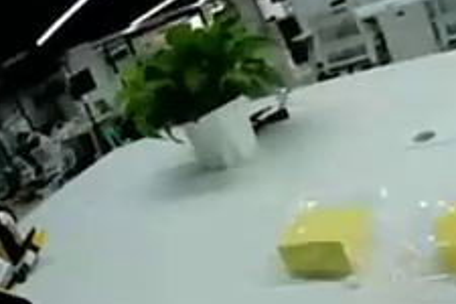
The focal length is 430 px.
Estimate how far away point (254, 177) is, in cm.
81.3
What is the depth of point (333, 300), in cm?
41.2
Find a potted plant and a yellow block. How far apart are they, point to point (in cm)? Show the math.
Potted plant: at (191, 86), depth ≈ 76.6 cm
Yellow block: at (327, 238), depth ≈ 43.3 cm
Gap across the image ≈ 33.6 cm
Depth gap = 76.6 − 43.3 = 33.3 cm
Straight-line distance = √(gap across the image² + depth gap²) = √(33.6² + 33.3²) = 47.3 cm
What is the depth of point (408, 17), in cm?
290.0
